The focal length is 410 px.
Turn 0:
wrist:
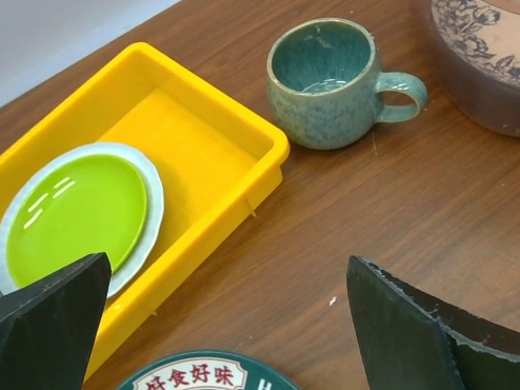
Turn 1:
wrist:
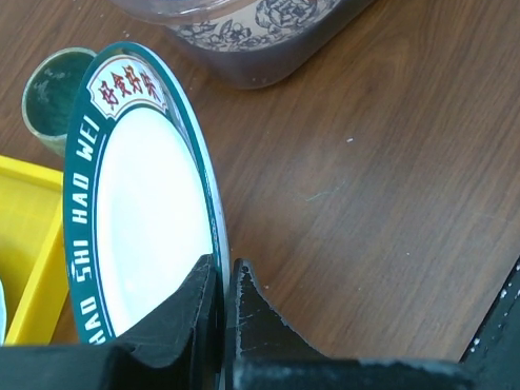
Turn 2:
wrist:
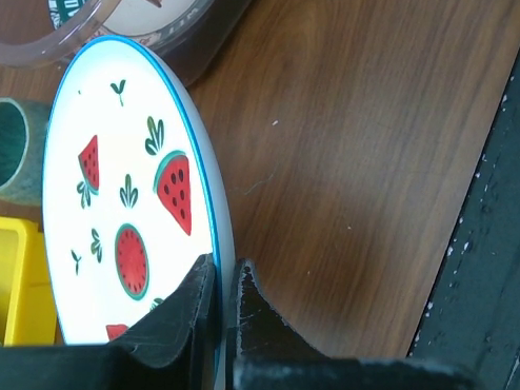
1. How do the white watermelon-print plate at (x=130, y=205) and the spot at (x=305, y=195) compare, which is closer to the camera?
The white watermelon-print plate at (x=130, y=205).
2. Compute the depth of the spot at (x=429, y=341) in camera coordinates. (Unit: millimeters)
294 mm.
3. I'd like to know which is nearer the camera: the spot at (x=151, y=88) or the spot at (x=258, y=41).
The spot at (x=151, y=88).
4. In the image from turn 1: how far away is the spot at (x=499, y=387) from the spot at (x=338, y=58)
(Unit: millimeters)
305 mm.
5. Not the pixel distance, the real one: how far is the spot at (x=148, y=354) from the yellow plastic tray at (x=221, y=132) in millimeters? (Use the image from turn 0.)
229 mm.
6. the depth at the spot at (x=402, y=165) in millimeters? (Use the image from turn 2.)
318 mm.
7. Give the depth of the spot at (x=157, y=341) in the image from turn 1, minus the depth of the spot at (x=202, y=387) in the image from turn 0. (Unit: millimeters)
-221 mm.
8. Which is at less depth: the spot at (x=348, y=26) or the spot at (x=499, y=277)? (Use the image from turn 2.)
The spot at (x=499, y=277).
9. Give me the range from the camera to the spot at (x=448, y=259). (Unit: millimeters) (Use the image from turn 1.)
331 mm.
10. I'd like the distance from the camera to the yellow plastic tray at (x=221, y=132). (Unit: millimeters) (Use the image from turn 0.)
437 mm.
